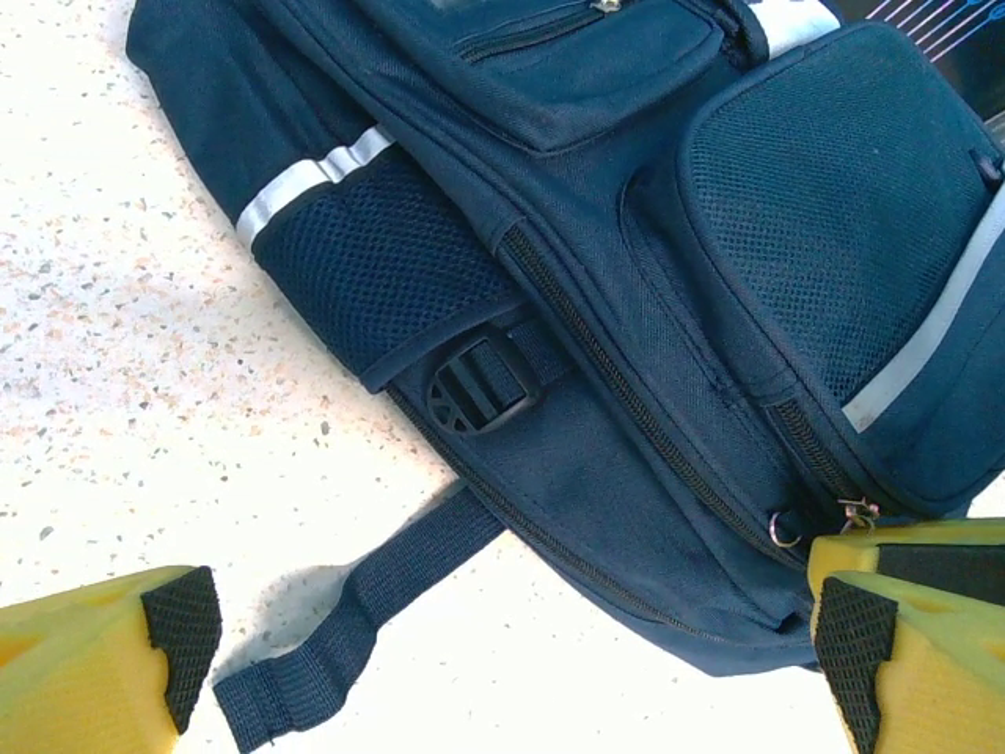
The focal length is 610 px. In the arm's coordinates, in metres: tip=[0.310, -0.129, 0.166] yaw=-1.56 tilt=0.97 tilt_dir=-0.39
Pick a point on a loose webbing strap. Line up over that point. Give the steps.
Loose webbing strap: pixel (361, 607)
Where the gripper would land: (303, 612)
Gap right in the picture: about 0.020 m
Gap up in the picture: about 0.003 m
Picture right, in the arm's axes = (cos(yaw), sin(yaw)) = (cos(-1.56), sin(-1.56)) = (0.011, -1.000)
Picture up, in the arm's axes = (-sin(yaw), cos(yaw)) = (1.000, 0.011)
Move = gap right * picture right + gap up * picture up = 0.020 * (0.011, -1.000) + 0.003 * (1.000, 0.011) = (0.003, -0.020) m
Target = tip + move = (0.310, -0.129) + (0.003, -0.020) = (0.313, -0.149) m
Length of the move = sqrt(0.003^2 + (-0.020)^2) = 0.02022 m
Lined up before the move (within 0.02 m)? 0.02022 >= 0.02, so no
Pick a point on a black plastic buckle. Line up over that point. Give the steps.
Black plastic buckle: pixel (478, 385)
Where the gripper would land: (303, 612)
Gap right in the picture: about 0.043 m
Gap up in the picture: about 0.079 m
Picture right, in the arm's axes = (cos(yaw), sin(yaw)) = (cos(-1.56), sin(-1.56)) = (0.011, -1.000)
Picture up, in the arm's axes = (-sin(yaw), cos(yaw)) = (1.000, 0.011)
Move = gap right * picture right + gap up * picture up = 0.043 * (0.011, -1.000) + 0.079 * (1.000, 0.011) = (0.079, -0.042) m
Target = tip + move = (0.310, -0.129) + (0.079, -0.042) = (0.389, -0.171) m
Length of the move = sqrt(0.079^2 + (-0.042)^2) = 0.089 m
Lined up before the move (within 0.02 m)? 0.089 >= 0.02, so no
